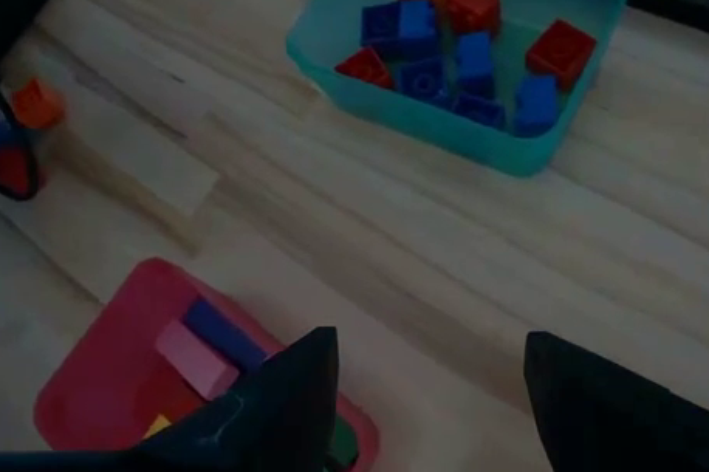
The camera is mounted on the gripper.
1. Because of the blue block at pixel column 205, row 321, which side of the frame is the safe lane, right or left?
right
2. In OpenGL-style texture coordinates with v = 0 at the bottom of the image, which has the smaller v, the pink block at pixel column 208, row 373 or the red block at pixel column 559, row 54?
the pink block
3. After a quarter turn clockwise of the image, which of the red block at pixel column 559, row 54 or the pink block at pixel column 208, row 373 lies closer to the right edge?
the red block
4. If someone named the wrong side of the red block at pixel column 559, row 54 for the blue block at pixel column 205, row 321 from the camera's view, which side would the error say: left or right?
right
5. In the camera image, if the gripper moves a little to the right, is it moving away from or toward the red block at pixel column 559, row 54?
toward
